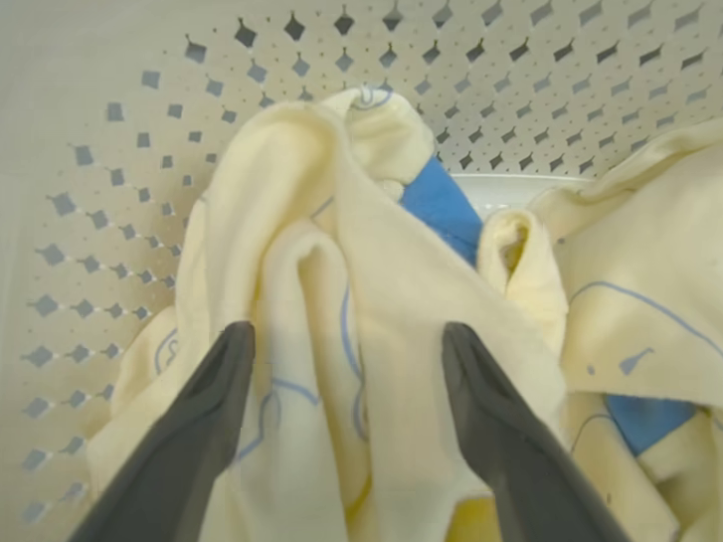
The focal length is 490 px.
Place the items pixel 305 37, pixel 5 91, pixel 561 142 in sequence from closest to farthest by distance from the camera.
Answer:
pixel 5 91 < pixel 305 37 < pixel 561 142

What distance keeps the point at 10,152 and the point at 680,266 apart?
0.518 ft

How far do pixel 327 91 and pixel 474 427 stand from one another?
0.318 feet

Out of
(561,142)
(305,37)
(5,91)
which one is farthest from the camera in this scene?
(561,142)

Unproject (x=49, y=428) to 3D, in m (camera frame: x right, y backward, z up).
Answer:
(-0.080, -0.123, -0.040)

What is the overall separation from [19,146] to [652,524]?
175mm

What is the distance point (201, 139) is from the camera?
13.3cm

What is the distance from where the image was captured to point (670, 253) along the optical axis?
128 millimetres

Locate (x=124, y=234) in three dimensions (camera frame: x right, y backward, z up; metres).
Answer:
(-0.065, -0.133, 0.010)

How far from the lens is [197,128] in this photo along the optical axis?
0.130 metres

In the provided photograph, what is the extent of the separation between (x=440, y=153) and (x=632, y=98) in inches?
2.37

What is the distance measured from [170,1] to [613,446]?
158 millimetres

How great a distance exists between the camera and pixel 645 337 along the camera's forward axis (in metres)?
0.127

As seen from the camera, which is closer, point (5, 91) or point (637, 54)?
point (5, 91)

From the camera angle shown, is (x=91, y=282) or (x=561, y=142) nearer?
(x=91, y=282)

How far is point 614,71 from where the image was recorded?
0.420 feet

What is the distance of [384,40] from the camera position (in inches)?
4.75

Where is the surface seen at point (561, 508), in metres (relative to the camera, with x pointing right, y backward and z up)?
(0.027, -0.067, -0.032)

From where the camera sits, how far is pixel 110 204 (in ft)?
0.413

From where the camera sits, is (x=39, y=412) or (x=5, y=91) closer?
(x=5, y=91)

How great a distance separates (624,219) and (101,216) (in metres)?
0.143

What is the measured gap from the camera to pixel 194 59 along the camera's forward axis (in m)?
0.114

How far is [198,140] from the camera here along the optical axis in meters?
0.133
